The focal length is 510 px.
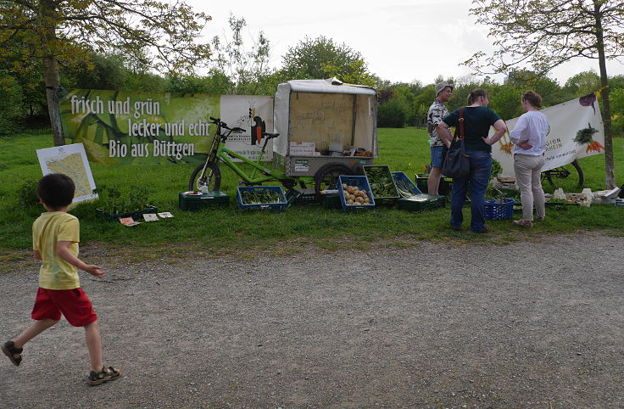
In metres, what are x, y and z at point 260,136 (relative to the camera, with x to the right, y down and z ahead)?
(-1.04, -1.38, 10.38)

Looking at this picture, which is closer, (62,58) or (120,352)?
(120,352)

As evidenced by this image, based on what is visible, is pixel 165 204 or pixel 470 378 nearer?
pixel 470 378

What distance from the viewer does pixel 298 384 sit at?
3.30 m

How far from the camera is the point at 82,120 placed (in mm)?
8922

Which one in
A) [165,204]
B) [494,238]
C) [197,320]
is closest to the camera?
[197,320]

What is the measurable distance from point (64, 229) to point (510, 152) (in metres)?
9.98

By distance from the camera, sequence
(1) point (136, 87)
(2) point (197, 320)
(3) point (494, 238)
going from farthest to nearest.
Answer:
(1) point (136, 87)
(3) point (494, 238)
(2) point (197, 320)

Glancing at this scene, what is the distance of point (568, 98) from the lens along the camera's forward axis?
1330 inches

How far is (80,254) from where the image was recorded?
20.4 ft

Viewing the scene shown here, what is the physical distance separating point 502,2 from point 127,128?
26.6 ft

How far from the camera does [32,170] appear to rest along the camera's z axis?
14.5m

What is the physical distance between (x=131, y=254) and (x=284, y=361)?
10.9ft

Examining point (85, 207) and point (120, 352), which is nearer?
point (120, 352)

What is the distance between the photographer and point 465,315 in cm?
449

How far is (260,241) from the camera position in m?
6.93

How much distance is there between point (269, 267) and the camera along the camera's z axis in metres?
5.84

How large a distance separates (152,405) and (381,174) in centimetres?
707

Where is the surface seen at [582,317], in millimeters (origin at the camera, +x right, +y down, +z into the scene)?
(2350, 985, 4473)

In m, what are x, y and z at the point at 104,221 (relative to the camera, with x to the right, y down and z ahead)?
(-3.06, 0.26, 7.59)

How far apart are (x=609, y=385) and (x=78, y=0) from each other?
27.6 ft

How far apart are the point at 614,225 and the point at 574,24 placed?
461 centimetres

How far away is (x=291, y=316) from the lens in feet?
14.5
